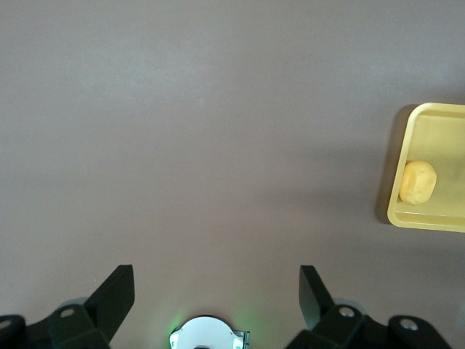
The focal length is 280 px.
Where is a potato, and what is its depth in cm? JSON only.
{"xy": [418, 182], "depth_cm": 56.0}
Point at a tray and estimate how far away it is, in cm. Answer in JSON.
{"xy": [429, 219], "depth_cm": 61.0}
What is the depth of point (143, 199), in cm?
63.6
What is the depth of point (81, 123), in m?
0.60
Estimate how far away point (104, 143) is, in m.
0.61
